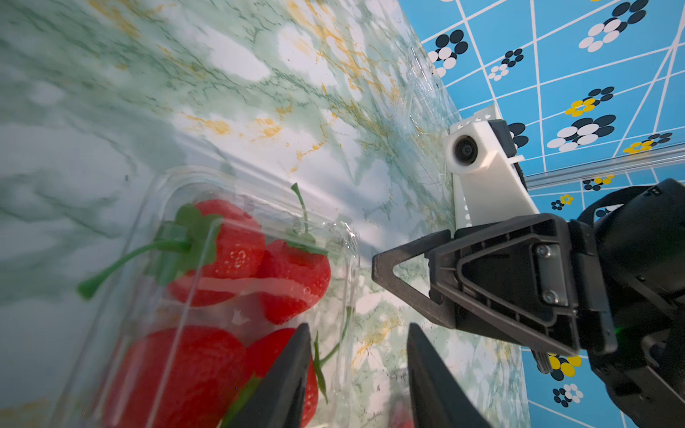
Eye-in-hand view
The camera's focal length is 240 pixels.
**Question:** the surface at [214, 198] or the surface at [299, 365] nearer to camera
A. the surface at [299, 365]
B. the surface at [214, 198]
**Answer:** A.

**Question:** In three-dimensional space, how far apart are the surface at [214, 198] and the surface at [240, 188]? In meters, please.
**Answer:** 0.015 metres

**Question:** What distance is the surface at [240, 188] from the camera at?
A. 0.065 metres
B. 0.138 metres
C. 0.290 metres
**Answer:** B.

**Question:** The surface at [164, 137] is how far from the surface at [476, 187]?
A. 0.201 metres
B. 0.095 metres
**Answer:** A.

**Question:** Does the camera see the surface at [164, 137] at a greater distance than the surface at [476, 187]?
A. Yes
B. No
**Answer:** B.

